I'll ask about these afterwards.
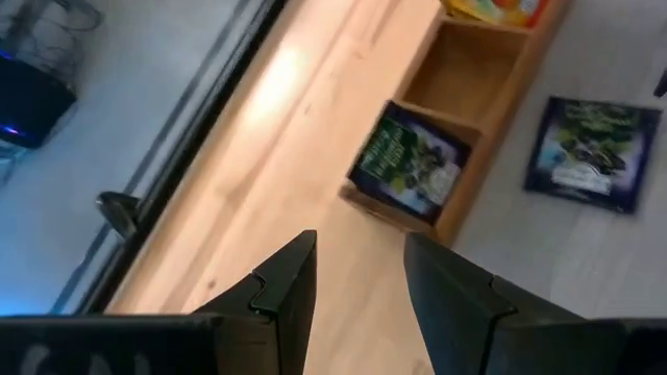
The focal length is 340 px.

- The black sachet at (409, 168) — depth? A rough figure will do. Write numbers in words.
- twenty-five centimetres
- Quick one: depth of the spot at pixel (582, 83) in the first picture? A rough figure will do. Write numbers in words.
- twenty-six centimetres
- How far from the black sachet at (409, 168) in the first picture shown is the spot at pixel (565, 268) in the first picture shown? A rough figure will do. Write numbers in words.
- twelve centimetres
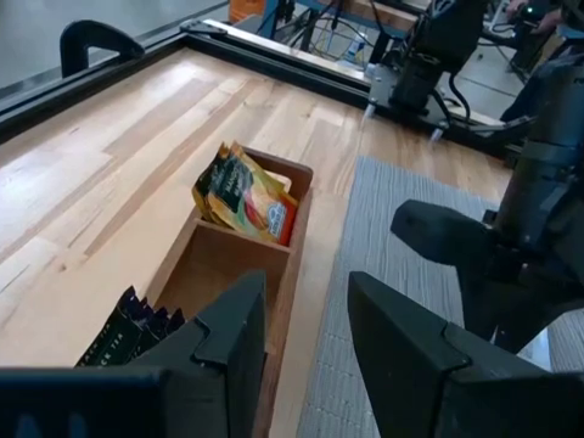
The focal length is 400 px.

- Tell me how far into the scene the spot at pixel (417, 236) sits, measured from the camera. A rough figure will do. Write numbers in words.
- twenty-six centimetres
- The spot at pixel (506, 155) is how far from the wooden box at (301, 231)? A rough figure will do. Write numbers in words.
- forty-seven centimetres
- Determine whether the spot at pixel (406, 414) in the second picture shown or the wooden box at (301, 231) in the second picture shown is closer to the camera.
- the spot at pixel (406, 414) in the second picture shown
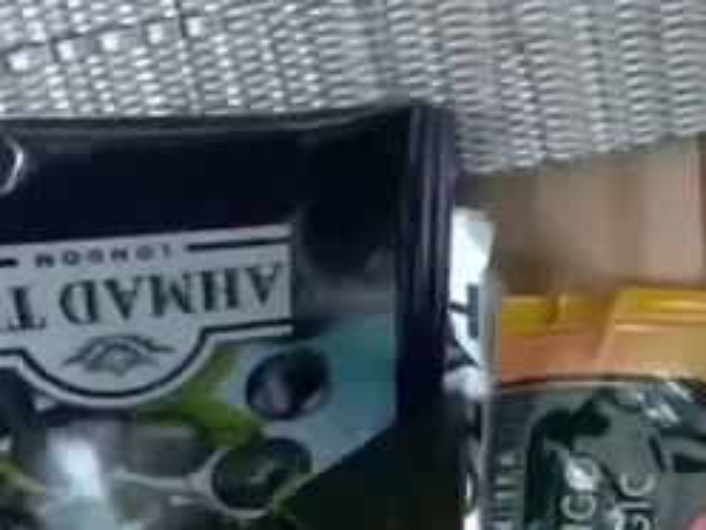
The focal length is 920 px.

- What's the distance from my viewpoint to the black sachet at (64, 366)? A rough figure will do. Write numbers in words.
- ten centimetres
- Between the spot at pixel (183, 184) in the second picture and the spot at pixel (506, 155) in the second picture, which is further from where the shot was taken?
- the spot at pixel (506, 155) in the second picture
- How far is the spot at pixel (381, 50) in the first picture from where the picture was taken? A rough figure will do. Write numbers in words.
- thirty-four centimetres
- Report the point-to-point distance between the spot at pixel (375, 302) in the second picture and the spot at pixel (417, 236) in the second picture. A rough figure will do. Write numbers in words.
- nineteen centimetres
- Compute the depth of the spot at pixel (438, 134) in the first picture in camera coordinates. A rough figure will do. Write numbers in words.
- twenty-five centimetres
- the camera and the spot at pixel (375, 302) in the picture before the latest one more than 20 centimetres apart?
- no
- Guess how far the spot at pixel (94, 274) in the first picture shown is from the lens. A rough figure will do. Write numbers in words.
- thirty-seven centimetres
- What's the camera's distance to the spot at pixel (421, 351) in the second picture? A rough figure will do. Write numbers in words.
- seven centimetres
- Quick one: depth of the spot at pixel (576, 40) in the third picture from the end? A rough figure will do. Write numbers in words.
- twenty-seven centimetres
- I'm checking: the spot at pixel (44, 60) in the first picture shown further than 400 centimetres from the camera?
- no
